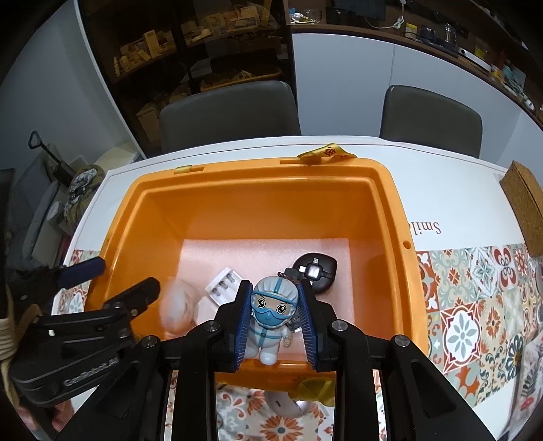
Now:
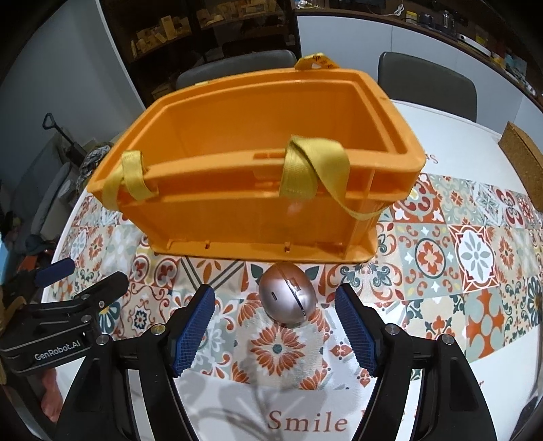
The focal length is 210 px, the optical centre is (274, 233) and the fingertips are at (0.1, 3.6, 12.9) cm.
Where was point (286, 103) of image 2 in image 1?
[288, 200]
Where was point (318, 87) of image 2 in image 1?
[327, 186]
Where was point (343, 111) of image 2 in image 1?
[352, 208]
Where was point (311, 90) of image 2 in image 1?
[318, 188]
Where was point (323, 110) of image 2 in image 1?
[330, 207]
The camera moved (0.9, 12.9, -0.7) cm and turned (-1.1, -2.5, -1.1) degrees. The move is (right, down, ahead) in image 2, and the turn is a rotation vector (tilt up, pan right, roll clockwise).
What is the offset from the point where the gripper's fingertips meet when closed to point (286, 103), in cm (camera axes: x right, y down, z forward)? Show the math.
In image 1: (288, 200)
Lens distortion: too large to triangulate
Depth ~ 23.3 cm
Right of the camera ~ 1.6 cm
Down from the camera ~ -16.9 cm
From the fingertips = (right, down, depth) - fingertips = (1.6, -16.9, 23.3) - (0.1, 3.6, 12.9) = (1.5, -20.5, 10.4) cm
Between the fingers? no
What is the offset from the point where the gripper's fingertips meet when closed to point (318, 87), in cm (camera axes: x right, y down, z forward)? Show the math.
In image 1: (327, 186)
Lens distortion: too large to triangulate
Depth ~ 20.7 cm
Right of the camera ~ 5.4 cm
Down from the camera ~ -17.9 cm
From the fingertips = (right, down, depth) - fingertips = (5.4, -17.9, 20.7) - (0.1, 3.6, 12.9) = (5.3, -21.5, 7.8) cm
Between the fingers? no
